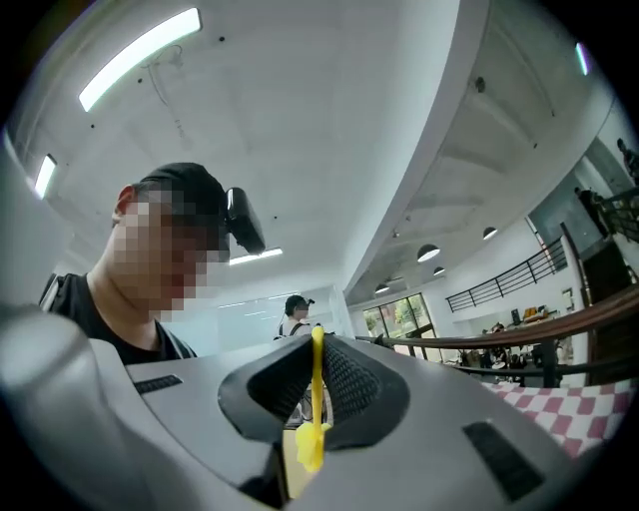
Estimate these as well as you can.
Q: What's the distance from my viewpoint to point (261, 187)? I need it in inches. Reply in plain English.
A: Point (261, 187) lies at roughly 94.7 in from the camera.
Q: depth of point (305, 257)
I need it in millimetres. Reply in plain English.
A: The range from the camera to point (305, 257) is 3964 mm.
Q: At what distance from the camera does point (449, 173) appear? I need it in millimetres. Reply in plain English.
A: Seen from the camera, point (449, 173) lies at a depth of 2497 mm.
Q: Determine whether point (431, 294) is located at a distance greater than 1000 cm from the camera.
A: no
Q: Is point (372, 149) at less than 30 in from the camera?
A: no
